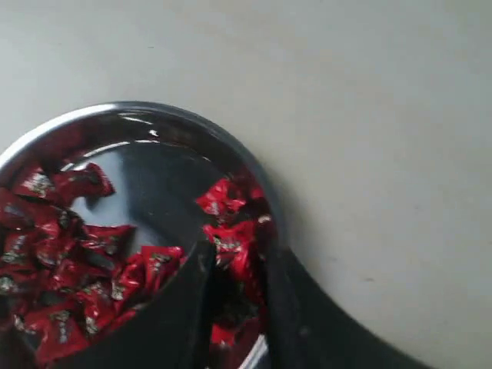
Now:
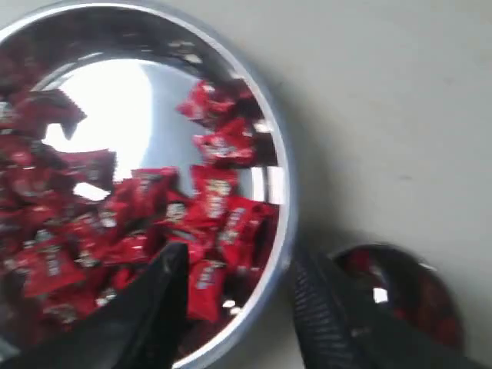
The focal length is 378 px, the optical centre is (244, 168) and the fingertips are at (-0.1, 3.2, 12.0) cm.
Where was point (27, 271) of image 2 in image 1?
[38, 336]
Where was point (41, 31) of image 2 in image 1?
[89, 121]
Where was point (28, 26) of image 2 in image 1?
[81, 118]
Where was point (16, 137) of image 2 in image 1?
[47, 207]
